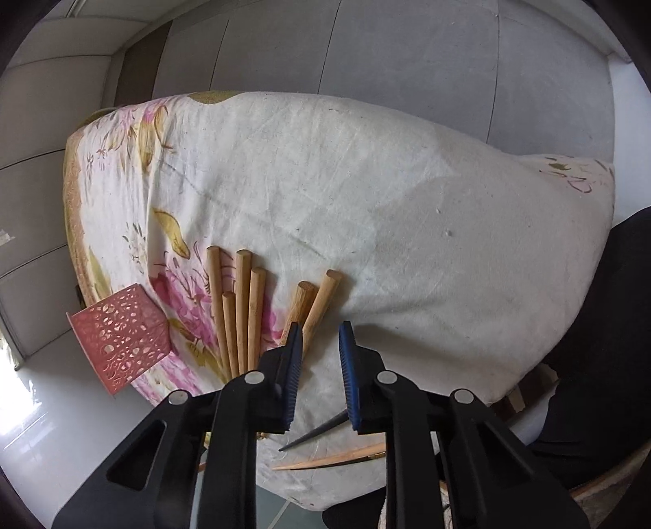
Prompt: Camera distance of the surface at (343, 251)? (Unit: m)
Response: 0.108 m

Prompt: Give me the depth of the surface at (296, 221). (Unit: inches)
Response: 4.5 in

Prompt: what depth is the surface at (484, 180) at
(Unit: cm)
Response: 7.3 cm

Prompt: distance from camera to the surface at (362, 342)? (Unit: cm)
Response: 12.3 cm

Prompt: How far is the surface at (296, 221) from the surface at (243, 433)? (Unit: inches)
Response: 3.5 in

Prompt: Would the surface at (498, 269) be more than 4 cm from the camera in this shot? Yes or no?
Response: yes

